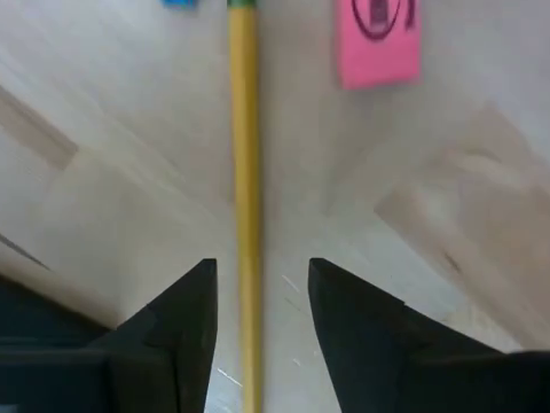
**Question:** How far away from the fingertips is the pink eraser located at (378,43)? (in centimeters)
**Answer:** around 6.9 cm

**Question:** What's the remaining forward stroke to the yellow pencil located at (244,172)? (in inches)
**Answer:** around 0.3 in

